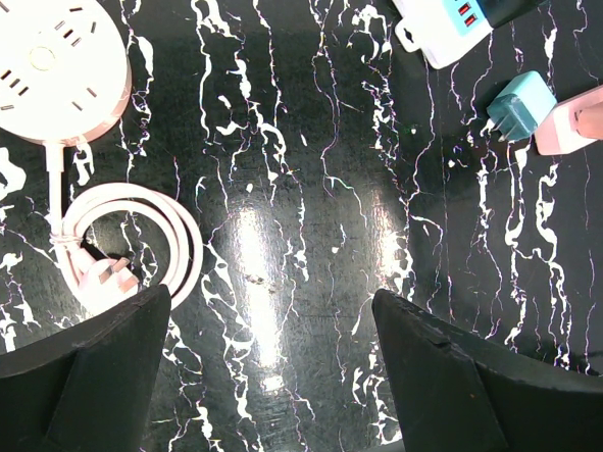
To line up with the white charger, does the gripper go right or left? left
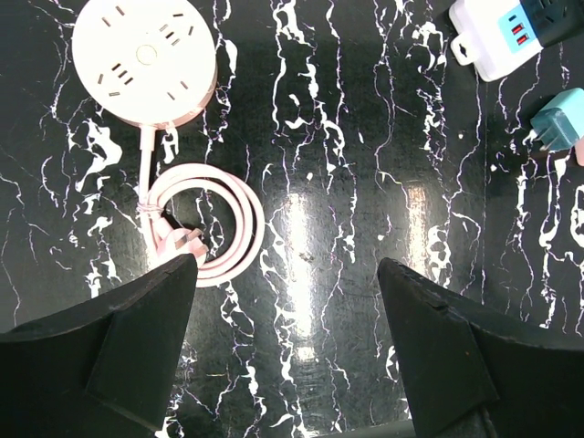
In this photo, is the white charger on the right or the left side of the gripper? left
